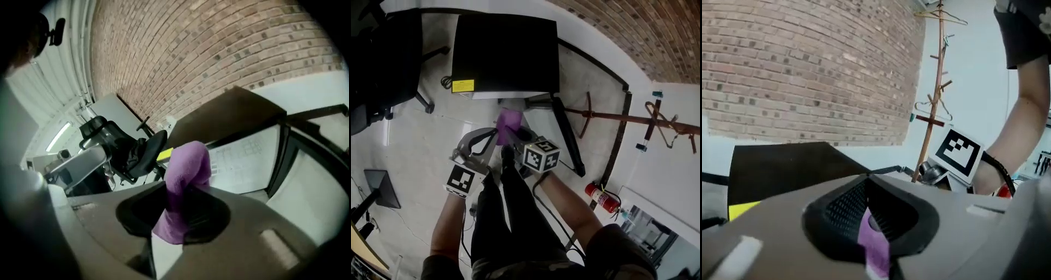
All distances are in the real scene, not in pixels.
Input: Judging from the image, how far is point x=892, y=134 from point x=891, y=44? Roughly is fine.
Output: 100 cm.
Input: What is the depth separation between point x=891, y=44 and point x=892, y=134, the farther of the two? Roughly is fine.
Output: 44 cm.
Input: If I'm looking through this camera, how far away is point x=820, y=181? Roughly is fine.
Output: 30 cm.
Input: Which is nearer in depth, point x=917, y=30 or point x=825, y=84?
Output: Point x=825, y=84.
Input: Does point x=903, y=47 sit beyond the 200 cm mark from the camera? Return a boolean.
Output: False
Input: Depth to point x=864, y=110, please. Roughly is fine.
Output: 99 cm.
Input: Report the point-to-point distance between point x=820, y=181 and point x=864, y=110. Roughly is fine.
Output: 80 cm.
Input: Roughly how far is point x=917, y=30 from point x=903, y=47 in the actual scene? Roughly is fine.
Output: 52 cm.
